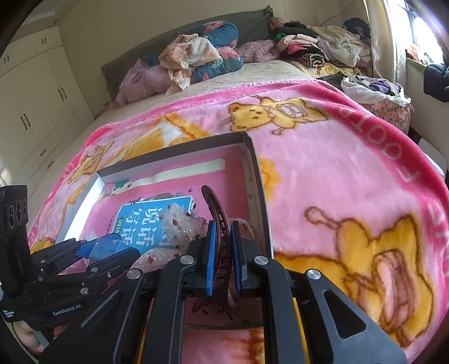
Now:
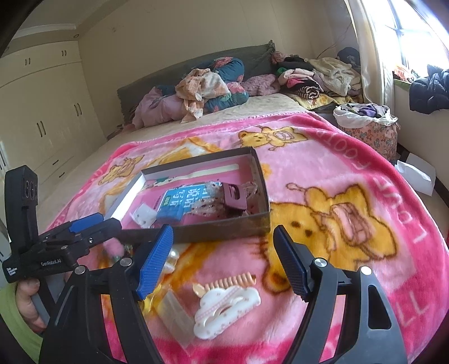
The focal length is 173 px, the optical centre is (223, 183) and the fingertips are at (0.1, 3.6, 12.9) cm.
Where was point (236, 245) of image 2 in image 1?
[209, 340]
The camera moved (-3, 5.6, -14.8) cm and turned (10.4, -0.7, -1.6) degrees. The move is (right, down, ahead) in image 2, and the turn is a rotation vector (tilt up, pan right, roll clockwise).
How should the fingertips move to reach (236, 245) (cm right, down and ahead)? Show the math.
Same point in image 1: (209, 340)
Lens distortion: too large to triangulate
Depth ≈ 22.0 cm
Right of the camera ≈ 1.7 cm
Down from the camera ≈ 8.3 cm
Offset = (right, down, depth) − fingertips = (1.7, 8.3, 22.0) − (0.1, 3.6, 12.9) = (1.6, 4.7, 9.1) cm
Is that point where the fingertips would close? no
